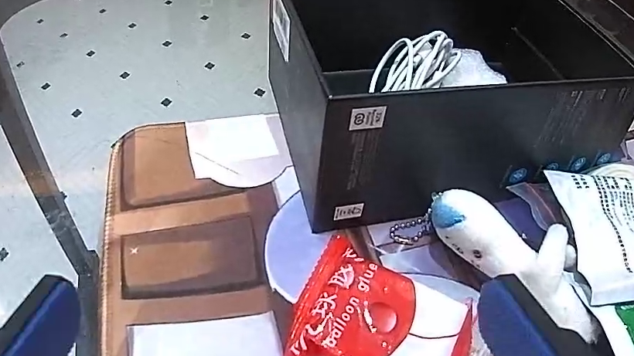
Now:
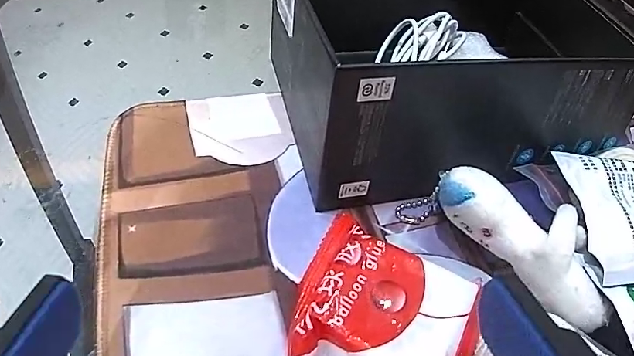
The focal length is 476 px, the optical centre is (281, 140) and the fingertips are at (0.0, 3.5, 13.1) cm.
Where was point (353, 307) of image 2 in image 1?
[345, 328]
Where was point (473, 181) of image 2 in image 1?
[464, 204]
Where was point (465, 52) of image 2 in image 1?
[459, 71]
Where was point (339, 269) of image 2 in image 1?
[332, 292]
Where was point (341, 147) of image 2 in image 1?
[334, 172]
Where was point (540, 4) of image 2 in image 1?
[536, 19]
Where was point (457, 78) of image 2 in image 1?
[448, 104]
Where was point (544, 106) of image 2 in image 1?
[537, 126]
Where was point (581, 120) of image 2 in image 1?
[574, 139]
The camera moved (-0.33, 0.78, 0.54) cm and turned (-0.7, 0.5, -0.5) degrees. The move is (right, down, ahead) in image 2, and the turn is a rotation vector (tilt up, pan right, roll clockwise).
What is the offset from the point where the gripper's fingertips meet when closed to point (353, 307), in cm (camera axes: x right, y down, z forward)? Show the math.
In image 1: (345, 328)
Lens distortion: too large to triangulate
Depth by eye ≈ 14.3 cm
Right of the camera ≈ 2.3 cm
Down from the camera ≈ 5.3 cm
From the fingertips = (right, down, depth) - fingertips = (2.3, 5.3, 14.3) - (0.0, 3.5, 13.1) = (2.3, 1.8, 1.2) cm
If I closed now, would that point be between the fingertips? no
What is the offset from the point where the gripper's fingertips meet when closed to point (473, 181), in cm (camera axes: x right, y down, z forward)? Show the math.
In image 1: (464, 204)
Lens distortion: too large to triangulate
Depth by eye ≈ 16.6 cm
Right of the camera ≈ 7.1 cm
Down from the camera ≈ 1.5 cm
From the fingertips = (right, down, depth) - fingertips = (7.1, 1.5, 16.6) - (0.0, 3.5, 13.1) = (7.1, -2.0, 3.5) cm
If I closed now, would that point be between the fingertips? no
